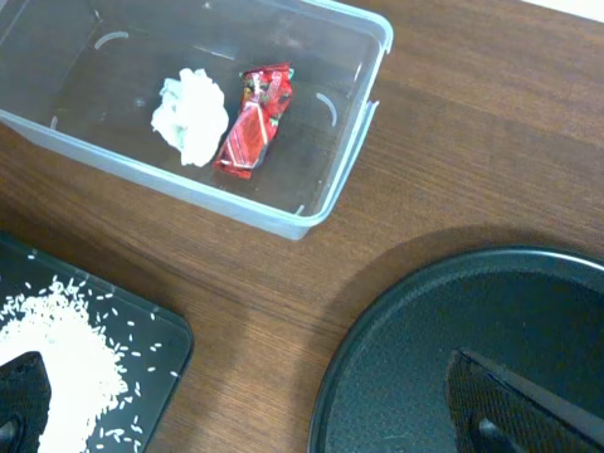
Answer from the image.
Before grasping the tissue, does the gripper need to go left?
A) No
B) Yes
B
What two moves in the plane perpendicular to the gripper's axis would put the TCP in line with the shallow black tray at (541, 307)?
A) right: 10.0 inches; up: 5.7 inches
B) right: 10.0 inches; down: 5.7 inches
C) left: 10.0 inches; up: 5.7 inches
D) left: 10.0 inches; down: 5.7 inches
B
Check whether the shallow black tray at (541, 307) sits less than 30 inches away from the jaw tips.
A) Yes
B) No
A
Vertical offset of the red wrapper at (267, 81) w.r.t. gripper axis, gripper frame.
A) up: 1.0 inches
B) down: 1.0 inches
A
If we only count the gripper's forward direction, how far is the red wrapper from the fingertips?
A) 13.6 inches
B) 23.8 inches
A
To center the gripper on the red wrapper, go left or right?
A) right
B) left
A
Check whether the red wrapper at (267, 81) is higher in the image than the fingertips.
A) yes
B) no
A
